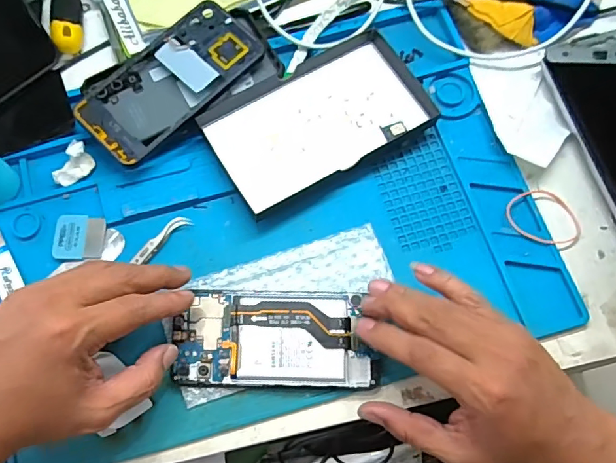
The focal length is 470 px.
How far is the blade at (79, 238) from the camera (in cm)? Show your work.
Opposite edges: (53, 238), (105, 238)
Physical size across the line of sight ≈ 4.3 cm
Size in pixels = 105 - 53 = 52 px
Depth = focal length · physical size / size in pixels = 470 · 4.3 / 52 = 38.9 cm
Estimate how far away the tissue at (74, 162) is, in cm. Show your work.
Opposite edges: (83, 142), (57, 185)
Physical size across the line of sight ≈ 4.3 cm
Size in pixels = √((83 - 57)² + (185 - 142)²) = 50 px
Depth = focal length · physical size / size in pixels = 470 · 4.3 / 50 = 40.4 cm
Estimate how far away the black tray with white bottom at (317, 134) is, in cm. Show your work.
Opposite edges: (223, 168), (412, 73)
Physical size across the line of sight ≈ 17.9 cm
Size in pixels = √((412 - 223)² + (168 - 73)²) = 212 px
Depth = focal length · physical size / size in pixels = 470 · 17.9 / 212 = 39.7 cm
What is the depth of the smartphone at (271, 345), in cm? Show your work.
Opposite edges: (170, 339), (359, 340)
Physical size across the line of sight ≈ 14.4 cm
Size in pixels = √((359 - 170)² + (340 - 339)²) = 189 px
Depth = focal length · physical size / size in pixels = 470 · 14.4 / 189 = 35.8 cm
